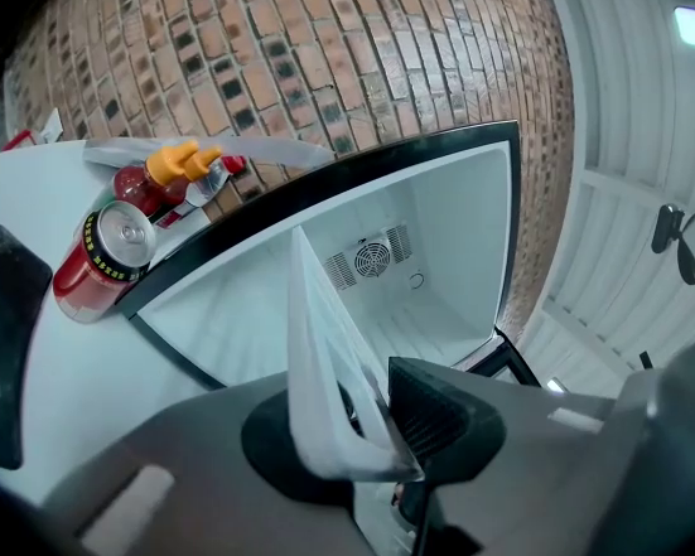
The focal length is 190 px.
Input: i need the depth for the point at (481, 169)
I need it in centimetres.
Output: 17.8 centimetres
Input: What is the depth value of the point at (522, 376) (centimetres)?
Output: 25.9 centimetres
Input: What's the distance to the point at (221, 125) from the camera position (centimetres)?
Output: 30.0 centimetres
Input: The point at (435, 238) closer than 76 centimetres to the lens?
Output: Yes
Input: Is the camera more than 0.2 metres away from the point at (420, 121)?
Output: Yes
